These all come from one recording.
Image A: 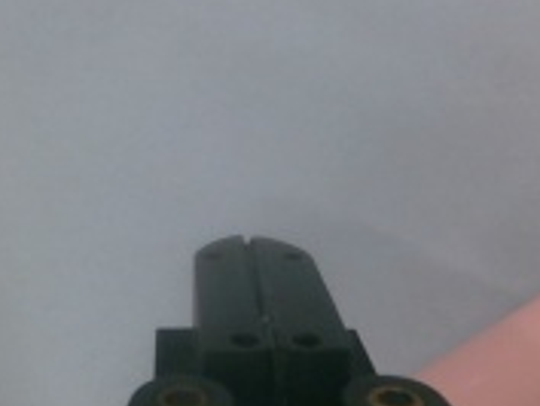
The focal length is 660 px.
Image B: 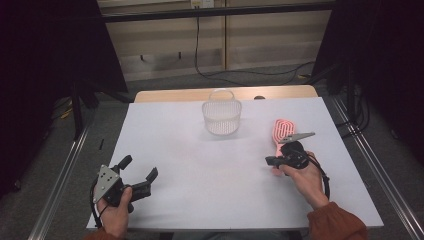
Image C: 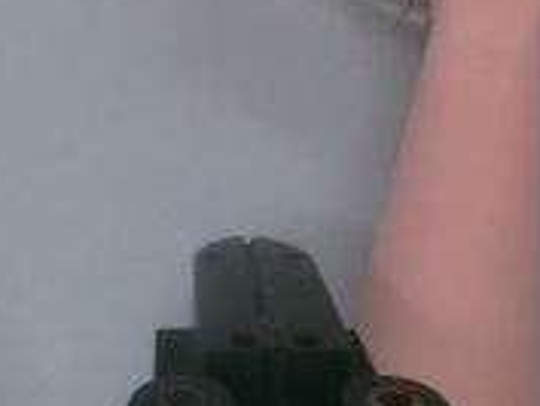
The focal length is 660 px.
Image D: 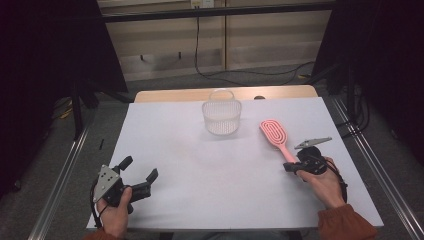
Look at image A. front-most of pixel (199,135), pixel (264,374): pixel (264,374)
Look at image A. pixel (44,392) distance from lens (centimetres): 13
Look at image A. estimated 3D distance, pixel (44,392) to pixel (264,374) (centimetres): 7
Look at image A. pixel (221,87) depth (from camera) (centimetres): 17
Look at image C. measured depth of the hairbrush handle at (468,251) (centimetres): 9
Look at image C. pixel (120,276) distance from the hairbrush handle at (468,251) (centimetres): 7
